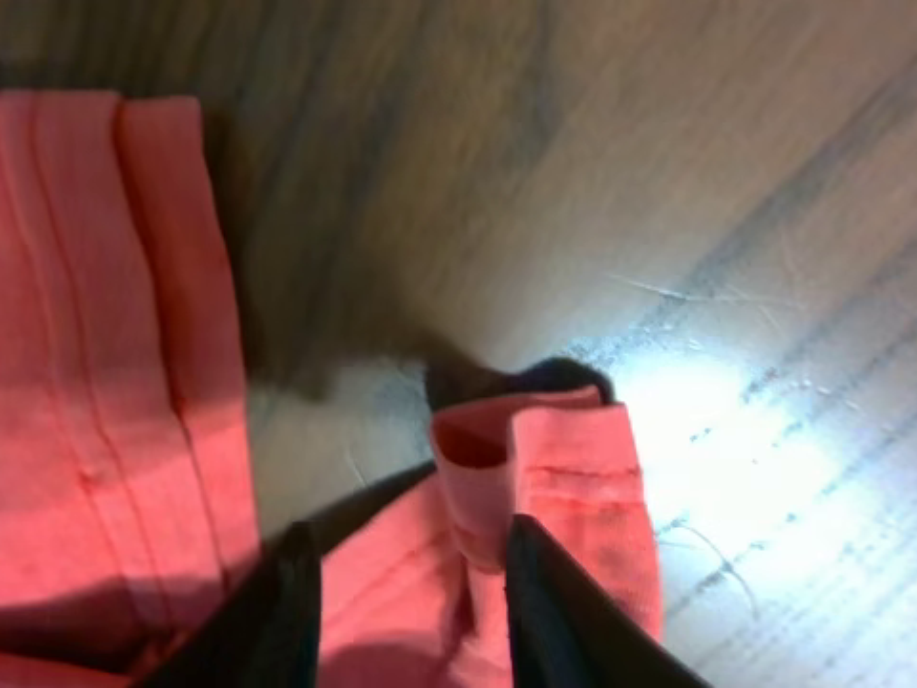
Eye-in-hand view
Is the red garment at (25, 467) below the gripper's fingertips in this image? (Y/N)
N
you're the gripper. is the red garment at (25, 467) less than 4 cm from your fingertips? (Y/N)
N
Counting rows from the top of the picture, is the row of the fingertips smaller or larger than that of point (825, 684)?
smaller
